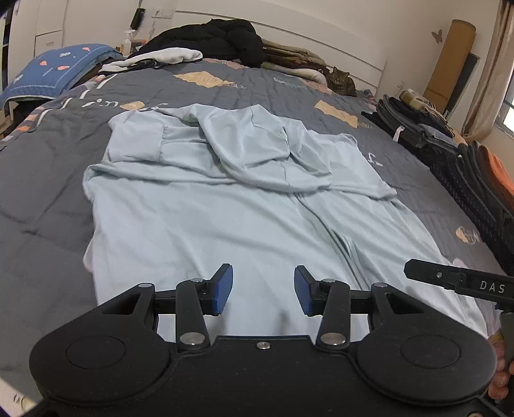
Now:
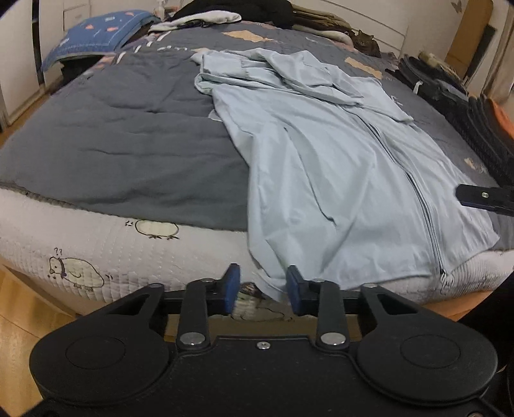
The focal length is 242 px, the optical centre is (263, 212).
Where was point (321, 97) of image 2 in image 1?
[268, 187]
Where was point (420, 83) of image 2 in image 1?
[401, 129]
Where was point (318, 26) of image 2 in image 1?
[290, 64]
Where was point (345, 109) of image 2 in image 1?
[302, 200]
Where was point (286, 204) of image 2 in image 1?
out of view
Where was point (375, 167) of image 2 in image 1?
hidden
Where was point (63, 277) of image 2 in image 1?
out of view
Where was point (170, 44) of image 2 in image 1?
[104, 95]
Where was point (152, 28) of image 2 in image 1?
[103, 68]
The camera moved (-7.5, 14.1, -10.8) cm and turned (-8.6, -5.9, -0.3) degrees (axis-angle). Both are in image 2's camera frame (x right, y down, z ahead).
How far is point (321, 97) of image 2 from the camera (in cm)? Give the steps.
Same point in image 1: (268, 187)
Lens distortion: too large to triangulate
Depth: about 42.5 cm
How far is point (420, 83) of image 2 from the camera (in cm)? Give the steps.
Same point in image 1: (401, 129)
Lens distortion: too large to triangulate
Depth: about 81.3 cm
